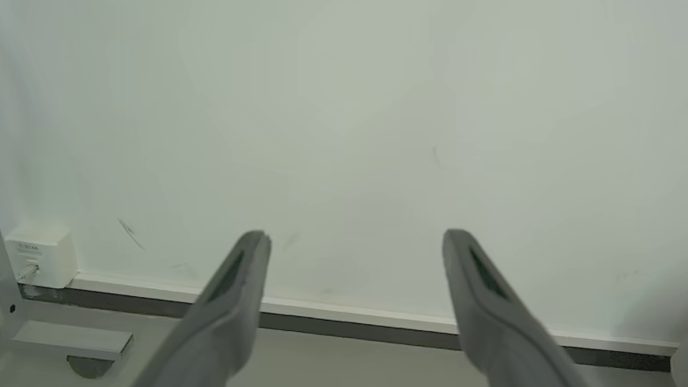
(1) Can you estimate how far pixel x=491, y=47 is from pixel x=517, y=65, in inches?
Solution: About 1.7 in apart.
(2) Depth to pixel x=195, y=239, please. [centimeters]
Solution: Looks like 71.7 cm.
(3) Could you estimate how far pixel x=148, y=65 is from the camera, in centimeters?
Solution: Somewhere near 59.6 cm.
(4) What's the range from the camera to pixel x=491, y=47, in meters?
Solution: Somewhere near 0.566 m.
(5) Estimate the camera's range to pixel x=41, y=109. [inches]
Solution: Around 24.7 in.
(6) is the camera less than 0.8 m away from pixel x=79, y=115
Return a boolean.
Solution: True
